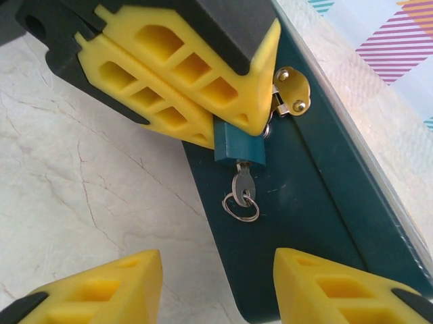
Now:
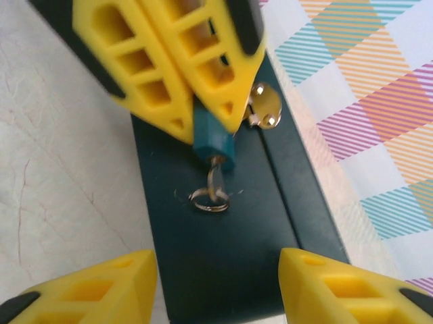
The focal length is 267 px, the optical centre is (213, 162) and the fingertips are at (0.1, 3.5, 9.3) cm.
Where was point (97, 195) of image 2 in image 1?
[145, 160]
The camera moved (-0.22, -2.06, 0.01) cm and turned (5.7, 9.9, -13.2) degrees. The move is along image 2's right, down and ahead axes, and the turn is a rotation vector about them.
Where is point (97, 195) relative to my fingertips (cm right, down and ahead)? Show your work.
Same point in image 1: (145, 160)
Lens distortion: small
Corrected for the turn = (145, 160) rotated by (-5.7, -9.9, 13.2) degrees = (93, 165)
Disparity in y = 165 − 195 = -30 px
Pixels from centre = 165 − 162 = 3 px
Depth = (focal length × move down − pixels from centre × move ahead) ÷ disparity = (267 × (-2.06) − 3 × 0.01) ÷ (-30) = (-550.02 − 0.03) ÷ (-30) = -550.05 ÷ (-30) = 18.3 cm
Right of the camera = (x − centre x) × depth ÷ focal length = (97 − 213) × 18.3 ÷ 267 = -8.0 cm
Down from the camera = (y − centre y) × depth ÷ focal length = (195 − 162) × 18.3 ÷ 267 = 2.3 cm
From the fingertips = (right, down, depth) − fingertips = (-8.0, 2.3, 18.3) − (0.1, 3.5, 9.3) = (-8.1, -1.2, 9.0) cm
Between the fingers? no
